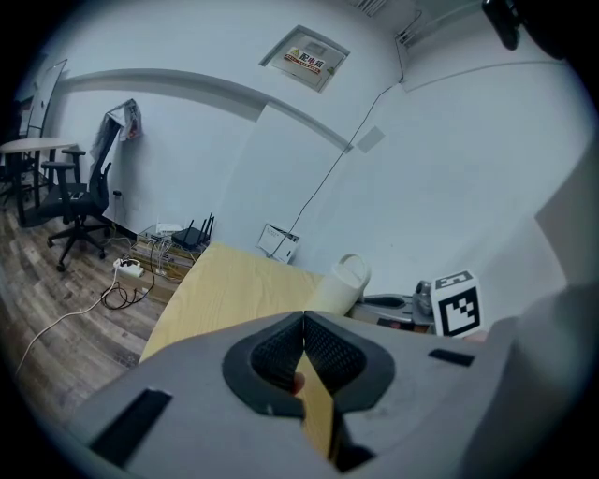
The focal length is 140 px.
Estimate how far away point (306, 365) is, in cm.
20.5
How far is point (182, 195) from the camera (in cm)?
84.9
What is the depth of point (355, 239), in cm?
72.4
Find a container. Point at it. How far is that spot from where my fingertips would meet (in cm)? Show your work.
Where the fingertips would meet: at (310, 305), depth ≈ 11.0 cm
Container: at (341, 283), depth ≈ 17.4 cm
Ahead = object depth - fingertip depth = 17.4 - 11.0 = 6.4 cm
Right of the fingertips ≈ 4.4 cm
Down from the fingertips ≈ 0.3 cm
Total distance = √(ahead² + right² + down²) = √(6.4² + 4.4² + 0.3²) = 7.8 cm
